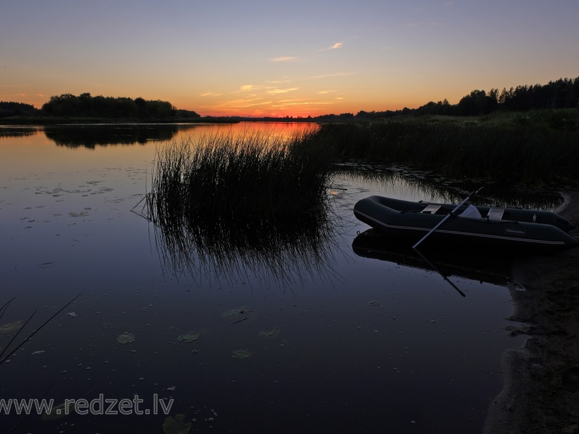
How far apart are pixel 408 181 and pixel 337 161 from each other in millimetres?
3879

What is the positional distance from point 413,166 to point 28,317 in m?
13.2

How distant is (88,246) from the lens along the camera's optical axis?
18.6 feet

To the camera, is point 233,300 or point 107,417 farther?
point 233,300

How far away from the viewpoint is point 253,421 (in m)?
2.34

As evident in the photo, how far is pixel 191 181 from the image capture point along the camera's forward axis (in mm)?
7336

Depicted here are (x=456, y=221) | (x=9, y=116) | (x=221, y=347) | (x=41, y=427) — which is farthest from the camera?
(x=9, y=116)

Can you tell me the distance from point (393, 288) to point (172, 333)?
247 cm

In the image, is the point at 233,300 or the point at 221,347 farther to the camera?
the point at 233,300

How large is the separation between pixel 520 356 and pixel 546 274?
6.90 ft

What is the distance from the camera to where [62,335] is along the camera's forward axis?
11.0ft

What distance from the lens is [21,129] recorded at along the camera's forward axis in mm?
41032

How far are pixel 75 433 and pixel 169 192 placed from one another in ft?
17.8

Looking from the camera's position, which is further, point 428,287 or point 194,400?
point 428,287

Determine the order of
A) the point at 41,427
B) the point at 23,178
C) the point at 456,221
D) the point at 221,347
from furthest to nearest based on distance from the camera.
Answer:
the point at 23,178 → the point at 456,221 → the point at 221,347 → the point at 41,427

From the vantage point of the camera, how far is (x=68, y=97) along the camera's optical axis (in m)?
69.2

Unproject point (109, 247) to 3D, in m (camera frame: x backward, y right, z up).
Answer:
(-5.64, -2.67, -0.45)

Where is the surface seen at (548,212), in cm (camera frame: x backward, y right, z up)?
(-558, 393, 7)

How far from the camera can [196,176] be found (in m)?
7.33

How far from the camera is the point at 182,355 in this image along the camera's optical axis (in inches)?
120

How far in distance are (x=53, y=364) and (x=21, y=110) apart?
8418 cm

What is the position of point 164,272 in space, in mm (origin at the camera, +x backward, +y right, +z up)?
(-4828, -1593, -706)

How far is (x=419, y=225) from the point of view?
5.53 m
